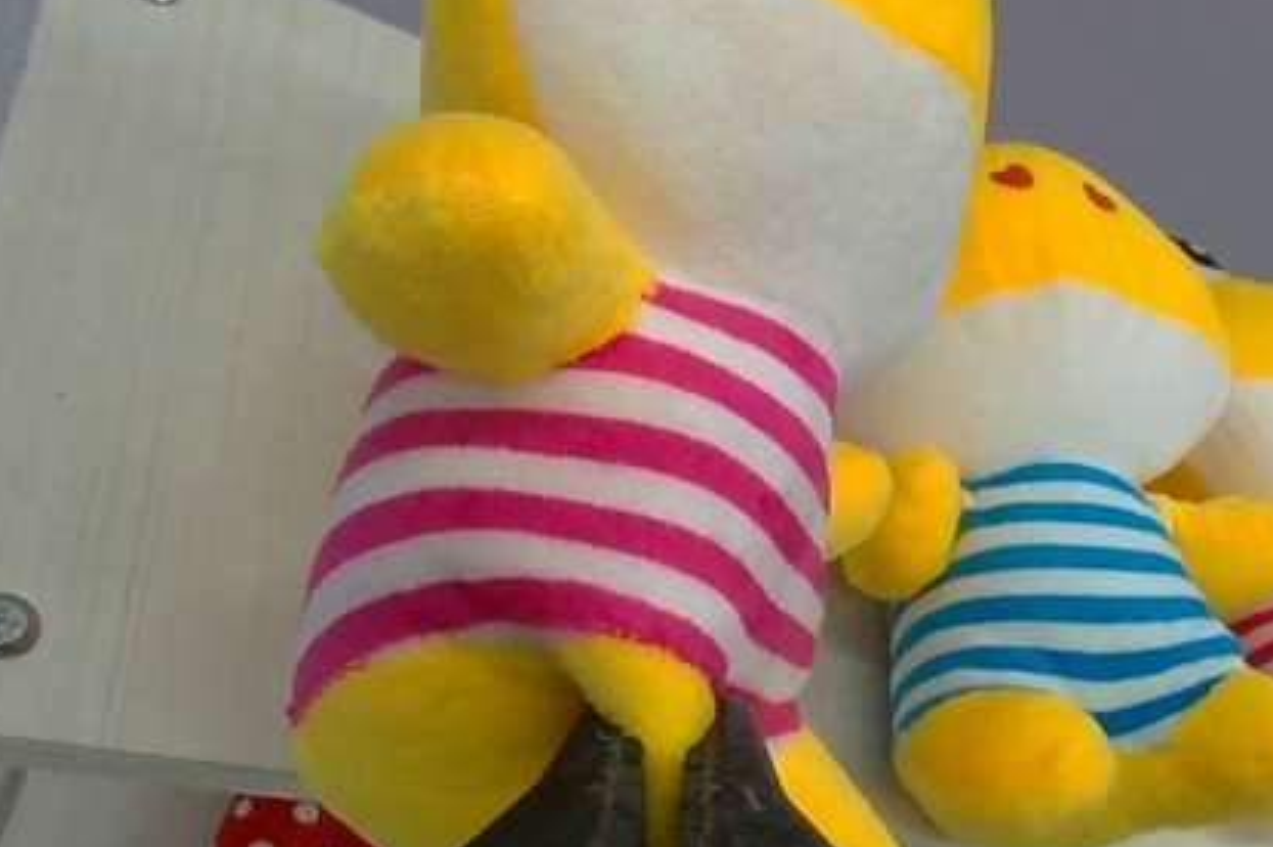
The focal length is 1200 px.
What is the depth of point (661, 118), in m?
0.14
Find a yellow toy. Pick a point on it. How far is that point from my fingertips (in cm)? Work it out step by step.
Where the fingertips would meet: at (676, 713), depth ≈ 14.9 cm
Yellow toy: at (1078, 704), depth ≈ 25.1 cm
Ahead = object depth − fingertip depth = 25.1 − 14.9 = 10.2 cm
Right of the fingertips ≈ 8.0 cm
Down from the fingertips ≈ 0.9 cm
Straight-line distance = √(ahead² + right² + down²) = √(10.2² + 8.0² + 0.9²) = 13.0 cm
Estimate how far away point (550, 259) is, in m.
0.12
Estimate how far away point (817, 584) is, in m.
0.16
